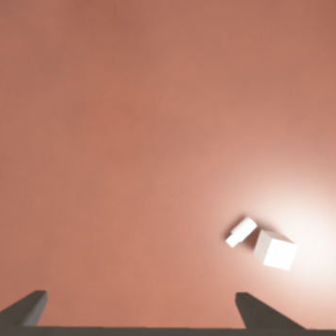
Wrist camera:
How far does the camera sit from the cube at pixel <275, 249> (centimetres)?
40.9 cm
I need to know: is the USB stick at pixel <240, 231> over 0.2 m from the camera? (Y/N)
Y
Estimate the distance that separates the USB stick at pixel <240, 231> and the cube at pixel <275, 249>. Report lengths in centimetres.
4.2 cm
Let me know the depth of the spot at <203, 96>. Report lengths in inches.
15.6 in
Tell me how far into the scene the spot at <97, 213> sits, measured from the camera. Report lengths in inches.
15.9 in
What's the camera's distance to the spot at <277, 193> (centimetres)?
43.0 cm
